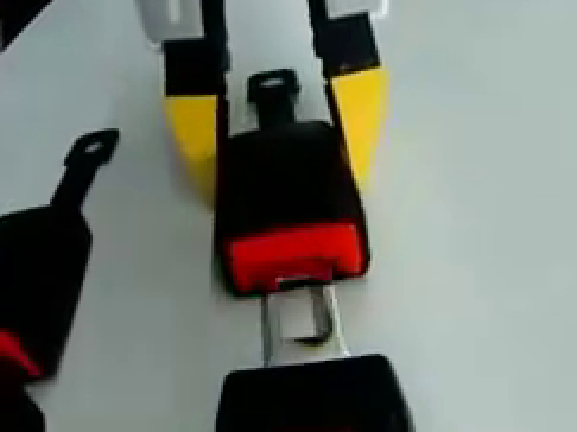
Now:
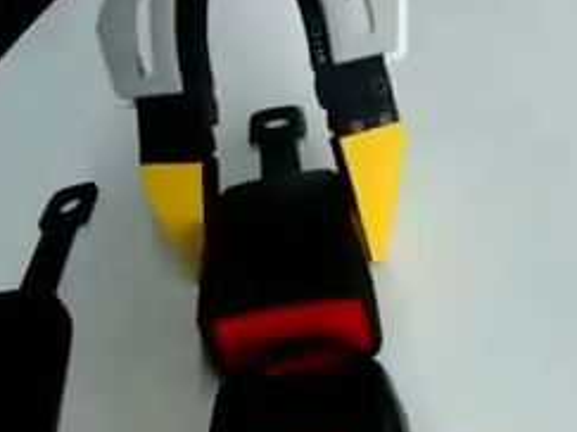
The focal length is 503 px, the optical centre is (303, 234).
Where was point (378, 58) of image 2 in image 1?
[364, 15]
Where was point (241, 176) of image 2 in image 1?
[242, 126]
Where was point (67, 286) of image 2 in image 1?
[89, 208]
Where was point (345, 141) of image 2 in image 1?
[335, 81]
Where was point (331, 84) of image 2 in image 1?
[325, 37]
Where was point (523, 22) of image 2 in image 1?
[516, 12]
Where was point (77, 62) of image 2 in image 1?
[99, 32]
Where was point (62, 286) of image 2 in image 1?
[85, 207]
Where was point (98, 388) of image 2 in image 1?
[111, 293]
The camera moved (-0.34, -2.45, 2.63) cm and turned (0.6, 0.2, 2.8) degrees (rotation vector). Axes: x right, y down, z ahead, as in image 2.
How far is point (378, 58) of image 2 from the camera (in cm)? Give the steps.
In image 1: (364, 15)
Lens distortion: too large to triangulate
Depth by eye ≈ 15.0 cm
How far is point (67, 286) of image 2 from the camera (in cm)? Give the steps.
In image 1: (89, 208)
Lens distortion: too large to triangulate
Depth by eye ≈ 19.4 cm
